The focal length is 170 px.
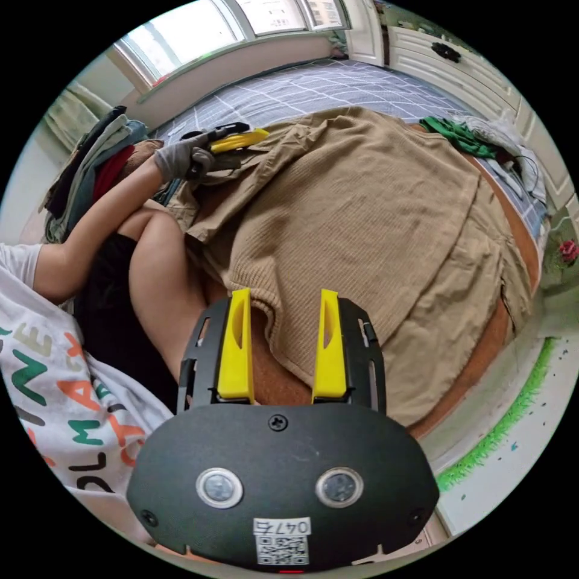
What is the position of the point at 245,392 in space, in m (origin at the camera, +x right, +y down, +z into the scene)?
(-0.018, 0.039, 0.058)

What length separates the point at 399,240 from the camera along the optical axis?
0.725 ft

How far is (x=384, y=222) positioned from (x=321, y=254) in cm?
11.8

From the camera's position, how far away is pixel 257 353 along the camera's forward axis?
0.732 feet

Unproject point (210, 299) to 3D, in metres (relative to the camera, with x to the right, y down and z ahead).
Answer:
(-0.137, 0.011, 0.265)

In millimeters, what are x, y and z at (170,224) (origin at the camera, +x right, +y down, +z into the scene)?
(-210, -119, 235)

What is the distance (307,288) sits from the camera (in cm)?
23.0

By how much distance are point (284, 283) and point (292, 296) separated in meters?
0.02

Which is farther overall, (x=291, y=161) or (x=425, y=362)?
(x=291, y=161)

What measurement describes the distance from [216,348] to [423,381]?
258 millimetres

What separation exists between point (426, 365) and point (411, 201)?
0.27 metres

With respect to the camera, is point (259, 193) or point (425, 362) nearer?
point (425, 362)

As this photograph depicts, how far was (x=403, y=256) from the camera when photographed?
215mm

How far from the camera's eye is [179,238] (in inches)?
9.48

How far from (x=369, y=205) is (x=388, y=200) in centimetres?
3.9

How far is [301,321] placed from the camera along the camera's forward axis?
0.22 m

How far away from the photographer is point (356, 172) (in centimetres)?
26.0

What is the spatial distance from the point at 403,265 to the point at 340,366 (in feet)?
0.70

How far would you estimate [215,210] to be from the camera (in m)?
0.29

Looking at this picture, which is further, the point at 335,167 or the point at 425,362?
the point at 335,167

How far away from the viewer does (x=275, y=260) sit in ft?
0.81
